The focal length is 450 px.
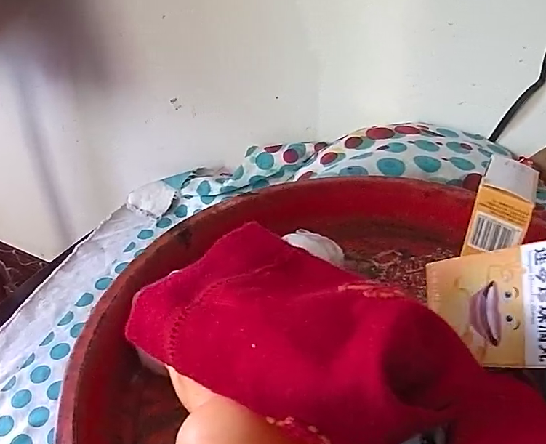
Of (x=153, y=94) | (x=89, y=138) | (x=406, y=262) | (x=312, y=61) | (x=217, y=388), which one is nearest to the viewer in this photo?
(x=217, y=388)

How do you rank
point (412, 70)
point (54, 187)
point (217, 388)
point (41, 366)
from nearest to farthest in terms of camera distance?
1. point (217, 388)
2. point (41, 366)
3. point (412, 70)
4. point (54, 187)

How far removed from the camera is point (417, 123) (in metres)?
0.461

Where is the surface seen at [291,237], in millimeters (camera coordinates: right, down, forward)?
(10, 8, 239)

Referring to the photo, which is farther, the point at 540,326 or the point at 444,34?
the point at 444,34

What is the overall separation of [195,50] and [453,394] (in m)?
0.588

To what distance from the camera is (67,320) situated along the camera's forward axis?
1.504 feet

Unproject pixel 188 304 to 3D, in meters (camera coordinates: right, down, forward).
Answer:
(-0.028, 0.027, 0.143)

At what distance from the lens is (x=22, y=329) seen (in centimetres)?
44.6

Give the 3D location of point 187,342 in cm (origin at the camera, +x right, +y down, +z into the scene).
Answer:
(-2.6, 3.7, 13.3)

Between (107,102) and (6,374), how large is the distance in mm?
506

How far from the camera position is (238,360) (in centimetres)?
12.3

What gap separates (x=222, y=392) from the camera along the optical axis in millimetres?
130

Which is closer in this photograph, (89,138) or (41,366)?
(41,366)

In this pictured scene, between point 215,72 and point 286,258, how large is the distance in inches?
19.45

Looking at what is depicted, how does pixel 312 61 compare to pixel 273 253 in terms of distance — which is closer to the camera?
pixel 273 253

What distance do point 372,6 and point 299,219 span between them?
30.3cm

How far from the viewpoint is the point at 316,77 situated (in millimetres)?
533

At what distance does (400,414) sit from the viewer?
0.102m

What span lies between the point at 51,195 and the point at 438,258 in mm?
947

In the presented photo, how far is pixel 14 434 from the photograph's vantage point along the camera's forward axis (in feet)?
1.069

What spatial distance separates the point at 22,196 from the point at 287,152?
84.9 cm

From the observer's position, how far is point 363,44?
0.481 metres
